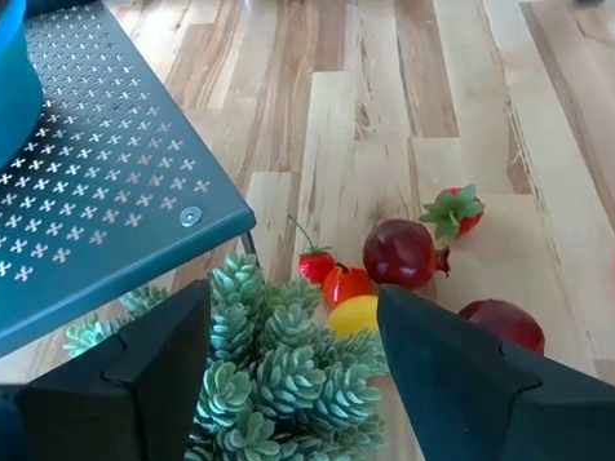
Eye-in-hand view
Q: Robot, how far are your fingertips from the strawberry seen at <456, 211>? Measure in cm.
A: 23.5 cm in a straight line.
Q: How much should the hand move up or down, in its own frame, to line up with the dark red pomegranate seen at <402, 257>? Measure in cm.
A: Move 4.9 cm down.
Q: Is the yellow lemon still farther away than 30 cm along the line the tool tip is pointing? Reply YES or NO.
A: NO
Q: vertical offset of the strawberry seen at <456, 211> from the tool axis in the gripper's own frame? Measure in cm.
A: Go 3.0 cm down.
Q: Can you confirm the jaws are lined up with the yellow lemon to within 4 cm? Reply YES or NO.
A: NO
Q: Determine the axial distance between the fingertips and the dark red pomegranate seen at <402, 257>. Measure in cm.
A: It's 15.3 cm.
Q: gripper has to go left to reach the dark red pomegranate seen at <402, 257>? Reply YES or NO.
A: NO
